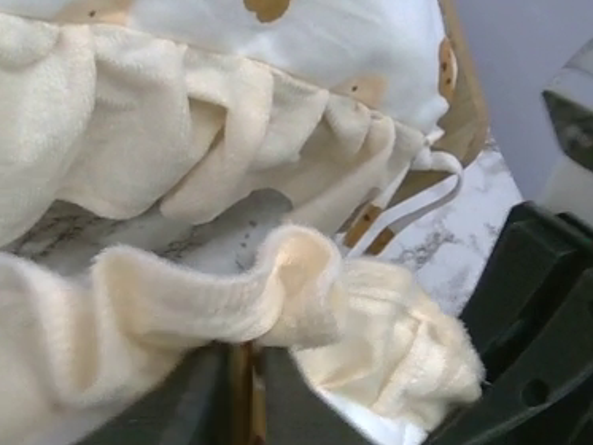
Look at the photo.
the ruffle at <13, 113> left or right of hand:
left
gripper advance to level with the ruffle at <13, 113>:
4.2 in
